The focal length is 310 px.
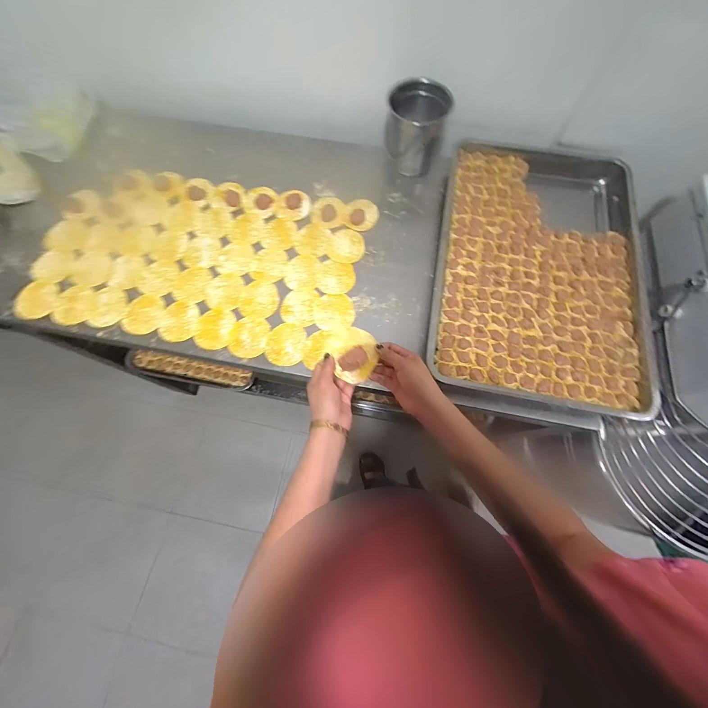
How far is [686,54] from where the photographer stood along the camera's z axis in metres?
0.721

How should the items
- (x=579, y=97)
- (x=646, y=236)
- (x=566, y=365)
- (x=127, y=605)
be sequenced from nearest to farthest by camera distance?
(x=566, y=365) → (x=579, y=97) → (x=646, y=236) → (x=127, y=605)

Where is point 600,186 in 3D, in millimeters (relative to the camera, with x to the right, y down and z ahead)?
(563, -383, 708)

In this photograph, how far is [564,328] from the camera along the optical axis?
56.9cm

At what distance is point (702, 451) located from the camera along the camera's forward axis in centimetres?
58.2

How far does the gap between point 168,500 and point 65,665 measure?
0.560 m

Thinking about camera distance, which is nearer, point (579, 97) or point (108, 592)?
point (579, 97)

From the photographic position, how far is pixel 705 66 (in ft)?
2.290

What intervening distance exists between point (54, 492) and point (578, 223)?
198.0cm

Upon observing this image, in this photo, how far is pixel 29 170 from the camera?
709mm

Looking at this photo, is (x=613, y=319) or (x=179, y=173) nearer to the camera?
(x=613, y=319)

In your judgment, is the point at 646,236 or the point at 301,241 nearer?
the point at 301,241

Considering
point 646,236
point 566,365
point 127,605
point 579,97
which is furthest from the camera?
point 127,605

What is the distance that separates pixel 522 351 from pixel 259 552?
20.20 inches

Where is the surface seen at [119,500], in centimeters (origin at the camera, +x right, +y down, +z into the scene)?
(-94.4, 58.9, 124.4)

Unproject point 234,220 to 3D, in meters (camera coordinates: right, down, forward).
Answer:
(-0.266, -0.299, 0.692)

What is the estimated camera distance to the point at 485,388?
1.722ft

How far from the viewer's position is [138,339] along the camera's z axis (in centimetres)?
60.5

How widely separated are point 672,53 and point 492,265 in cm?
75.6

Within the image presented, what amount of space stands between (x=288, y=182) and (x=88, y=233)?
0.458 meters

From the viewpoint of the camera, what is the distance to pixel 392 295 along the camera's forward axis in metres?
0.633

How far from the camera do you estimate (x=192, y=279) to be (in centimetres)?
64.3

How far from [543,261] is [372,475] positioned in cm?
95.8
